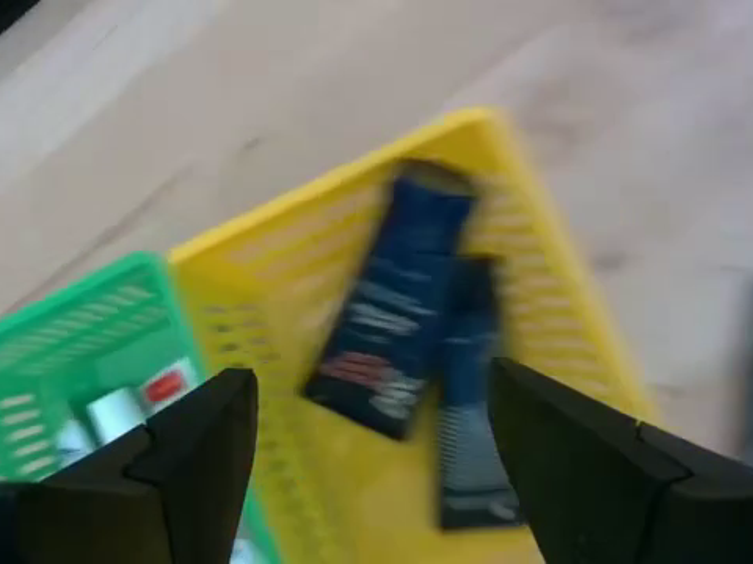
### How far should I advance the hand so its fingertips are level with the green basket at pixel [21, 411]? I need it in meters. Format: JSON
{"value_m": 0.09}

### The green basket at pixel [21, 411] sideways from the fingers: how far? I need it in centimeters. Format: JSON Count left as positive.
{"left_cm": 14}

